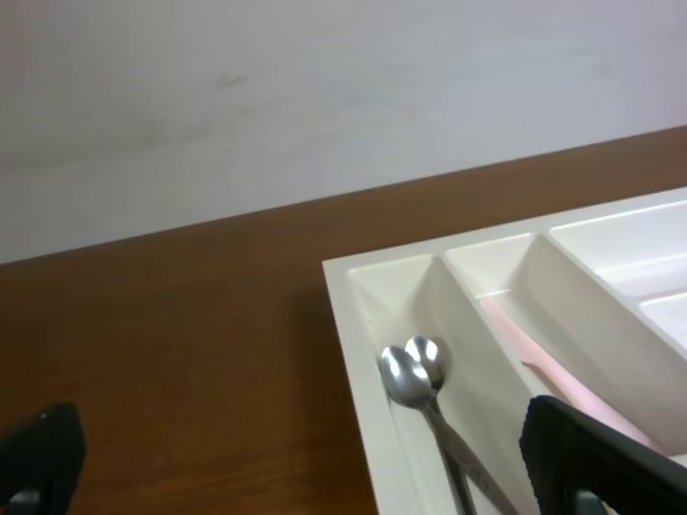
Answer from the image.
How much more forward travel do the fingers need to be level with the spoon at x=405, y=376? 0.169 metres
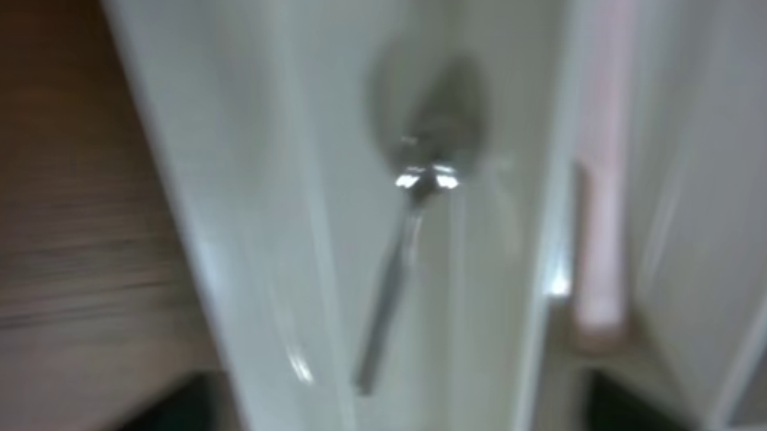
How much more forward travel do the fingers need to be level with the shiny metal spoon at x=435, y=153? 0.088 metres
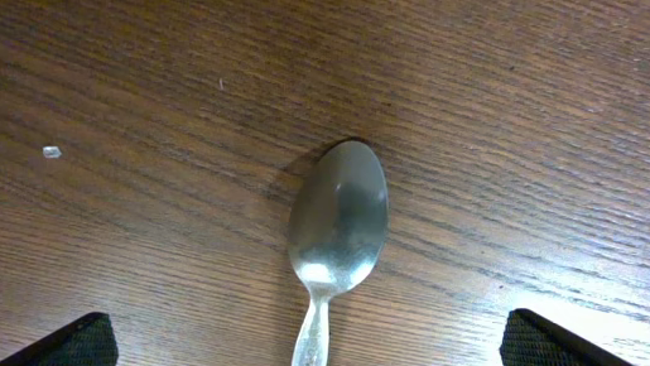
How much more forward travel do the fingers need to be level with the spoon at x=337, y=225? 0.028 metres
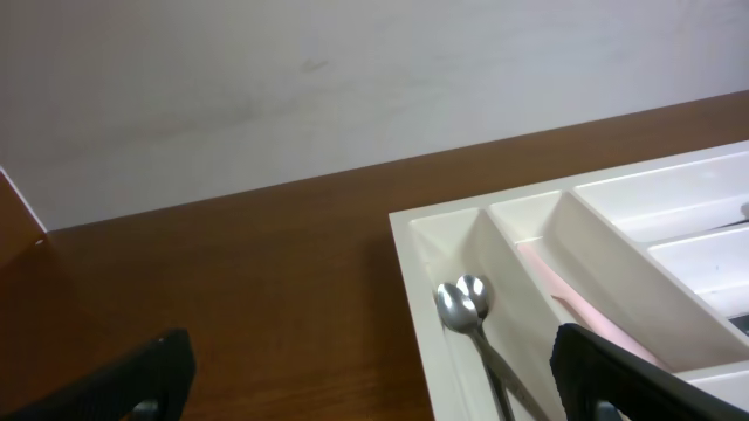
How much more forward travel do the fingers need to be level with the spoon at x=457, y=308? 0.169 metres
